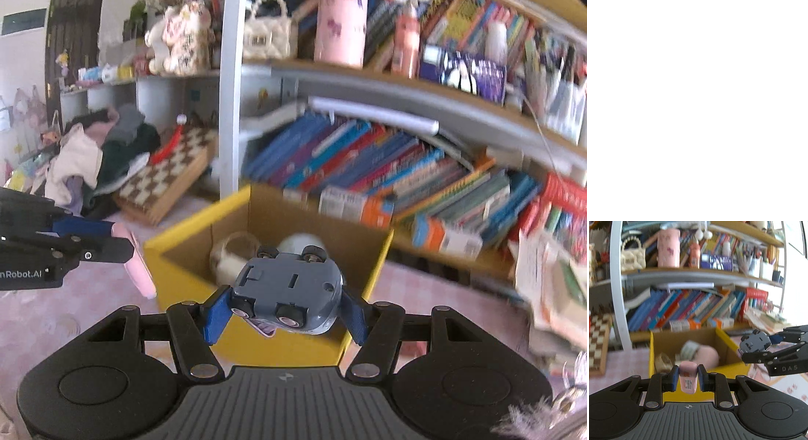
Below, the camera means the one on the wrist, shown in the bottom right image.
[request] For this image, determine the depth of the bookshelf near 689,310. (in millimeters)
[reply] Around 605 mm.
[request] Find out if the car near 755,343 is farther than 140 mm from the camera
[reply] Yes.
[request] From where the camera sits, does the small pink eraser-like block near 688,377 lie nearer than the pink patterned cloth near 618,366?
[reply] Yes.
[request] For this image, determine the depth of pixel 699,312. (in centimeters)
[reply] Around 63.6 cm.
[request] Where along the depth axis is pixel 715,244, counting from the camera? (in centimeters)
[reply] Around 50.9 cm.
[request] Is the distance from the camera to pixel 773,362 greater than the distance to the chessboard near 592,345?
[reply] No.
